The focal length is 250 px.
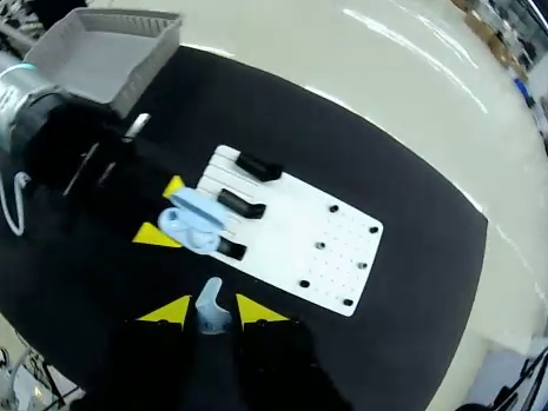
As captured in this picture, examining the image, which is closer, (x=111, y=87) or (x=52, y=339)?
(x=52, y=339)

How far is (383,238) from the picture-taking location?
389mm

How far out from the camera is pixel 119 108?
0.321 metres

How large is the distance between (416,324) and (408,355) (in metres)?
0.060

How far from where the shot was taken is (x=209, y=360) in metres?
0.296

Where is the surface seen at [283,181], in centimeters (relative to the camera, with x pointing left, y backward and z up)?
(-1.4, -37.1, 3.5)

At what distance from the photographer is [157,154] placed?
347 millimetres

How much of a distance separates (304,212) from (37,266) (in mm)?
450

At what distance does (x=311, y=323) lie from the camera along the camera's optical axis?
336mm

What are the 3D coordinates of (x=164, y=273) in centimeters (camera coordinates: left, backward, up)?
(14.8, -31.1, -9.6)

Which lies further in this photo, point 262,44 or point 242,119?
point 262,44

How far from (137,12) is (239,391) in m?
0.719

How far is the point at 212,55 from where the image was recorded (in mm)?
412

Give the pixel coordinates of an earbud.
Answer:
[210, 303]

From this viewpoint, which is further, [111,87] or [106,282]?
[111,87]

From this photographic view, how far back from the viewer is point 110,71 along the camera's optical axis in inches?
14.69

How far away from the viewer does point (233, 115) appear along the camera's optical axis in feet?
1.267

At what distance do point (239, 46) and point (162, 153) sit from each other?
28.6cm
